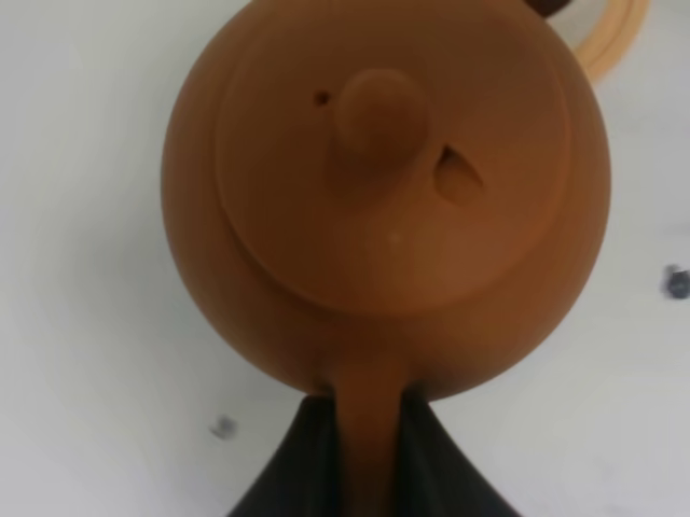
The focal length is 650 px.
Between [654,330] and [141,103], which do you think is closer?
[654,330]

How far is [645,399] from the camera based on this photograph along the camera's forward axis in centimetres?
21.1

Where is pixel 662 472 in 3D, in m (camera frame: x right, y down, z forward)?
(0.100, 0.069, 0.208)

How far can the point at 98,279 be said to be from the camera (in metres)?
0.298

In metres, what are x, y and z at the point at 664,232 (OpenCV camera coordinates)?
(0.101, -0.007, 0.209)

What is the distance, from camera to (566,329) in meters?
0.220

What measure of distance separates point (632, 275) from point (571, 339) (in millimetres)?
28

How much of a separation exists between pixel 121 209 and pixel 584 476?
215 mm

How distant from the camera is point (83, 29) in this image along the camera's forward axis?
30.8 cm

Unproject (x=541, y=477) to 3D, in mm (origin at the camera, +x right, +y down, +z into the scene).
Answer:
(66, 75, 222)

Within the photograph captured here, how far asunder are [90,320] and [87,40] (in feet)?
0.424

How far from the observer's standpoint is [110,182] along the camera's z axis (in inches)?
11.67

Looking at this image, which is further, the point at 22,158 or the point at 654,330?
the point at 22,158

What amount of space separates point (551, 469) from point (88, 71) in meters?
0.257

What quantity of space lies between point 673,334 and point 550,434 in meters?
0.051

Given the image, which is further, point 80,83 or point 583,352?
point 80,83

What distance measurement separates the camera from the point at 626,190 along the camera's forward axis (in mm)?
212

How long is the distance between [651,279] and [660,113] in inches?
2.07

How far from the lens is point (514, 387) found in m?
0.226

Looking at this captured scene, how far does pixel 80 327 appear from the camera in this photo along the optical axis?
0.302 m

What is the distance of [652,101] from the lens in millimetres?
211
